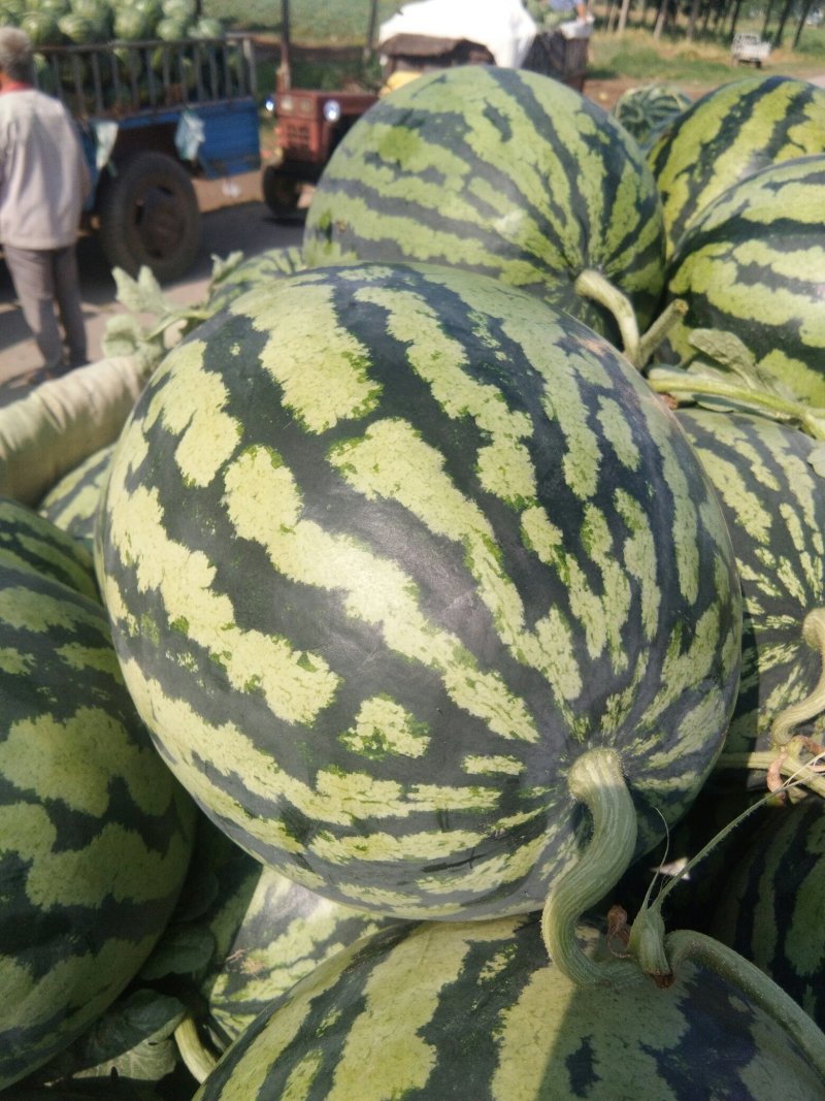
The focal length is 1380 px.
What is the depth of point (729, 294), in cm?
80.2
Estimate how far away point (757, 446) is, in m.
0.698
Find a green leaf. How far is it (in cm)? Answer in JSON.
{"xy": [124, 1041], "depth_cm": 64.2}
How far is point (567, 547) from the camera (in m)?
0.528
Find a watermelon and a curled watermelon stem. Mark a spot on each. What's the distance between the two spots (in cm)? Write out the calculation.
Watermelon: pixel (417, 585), depth: about 51.7 cm
Curled watermelon stem: pixel (592, 869), depth: about 50.3 cm
Gap across the image: about 12.1 cm
Depth gap = 51.7 - 50.3 = 1.4 cm
Total distance = sqrt(gap across the image^2 + depth gap^2) = sqrt(12.1^2 + 1.4^2) = 12.2 cm
